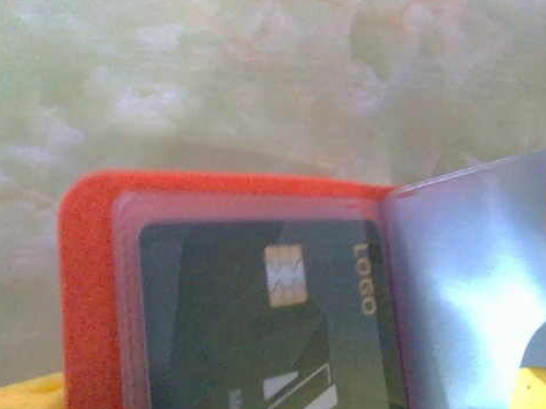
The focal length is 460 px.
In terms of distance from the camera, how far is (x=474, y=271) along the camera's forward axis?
0.305 feet

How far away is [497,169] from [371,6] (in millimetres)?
65

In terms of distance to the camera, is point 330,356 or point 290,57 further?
point 290,57

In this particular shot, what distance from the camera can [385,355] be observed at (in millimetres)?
96

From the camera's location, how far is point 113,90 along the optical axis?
0.115 meters

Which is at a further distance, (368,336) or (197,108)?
(197,108)

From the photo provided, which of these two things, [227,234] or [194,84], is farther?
[194,84]

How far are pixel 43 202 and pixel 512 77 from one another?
0.431 feet

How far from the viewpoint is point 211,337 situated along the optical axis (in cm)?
8.0

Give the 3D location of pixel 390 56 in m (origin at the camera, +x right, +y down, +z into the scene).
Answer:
(0.033, -0.042, 0.127)

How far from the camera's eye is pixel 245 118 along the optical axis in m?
0.118

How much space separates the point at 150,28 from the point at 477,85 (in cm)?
9.1

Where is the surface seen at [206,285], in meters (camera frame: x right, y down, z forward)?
(-0.012, 0.015, 0.082)

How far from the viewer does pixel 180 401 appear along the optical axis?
76 mm

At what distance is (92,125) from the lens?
0.369ft

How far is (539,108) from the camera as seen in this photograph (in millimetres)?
130

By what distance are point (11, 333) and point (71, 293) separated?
41mm

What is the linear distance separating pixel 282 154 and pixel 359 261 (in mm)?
35

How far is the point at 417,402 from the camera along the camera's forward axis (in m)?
0.097

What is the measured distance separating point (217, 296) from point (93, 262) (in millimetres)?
21

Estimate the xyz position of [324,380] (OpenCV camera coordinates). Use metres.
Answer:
(0.010, 0.035, 0.088)
